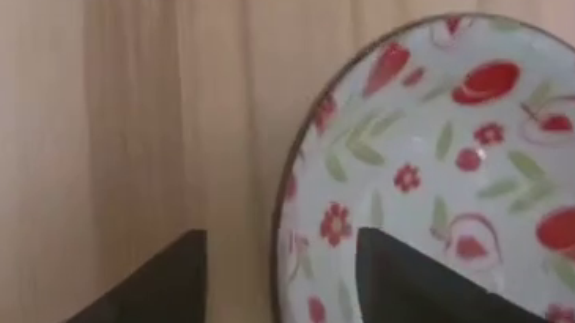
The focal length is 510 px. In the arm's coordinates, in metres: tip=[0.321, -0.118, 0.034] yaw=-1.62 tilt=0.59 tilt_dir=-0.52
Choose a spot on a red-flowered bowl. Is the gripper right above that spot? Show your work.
Red-flowered bowl: pixel (492, 205)
Spot straight below the gripper: (224, 250)
Offset right in the image ≈ 0.080 m
Offset up in the image ≈ 0.013 m
Image right, in the arm's axes = (cos(yaw), sin(yaw)) = (cos(-1.62), sin(-1.62)) = (-0.049, -0.999)
Image up, in the arm's axes = (-sin(yaw), cos(yaw)) = (0.999, -0.049)
Move = offset right · image right + offset up · image up = 0.080 · (-0.049, -0.999) + 0.013 · (0.999, -0.049) = (0.009, -0.081) m
New position = tip + move = (0.321, -0.118) + (0.009, -0.081) = (0.330, -0.199) m
Length of the move = √(0.009² + (-0.081)²) = 0.081 m
Lined up (within 0.02 m)? 0.081 ≥ 0.02, so no
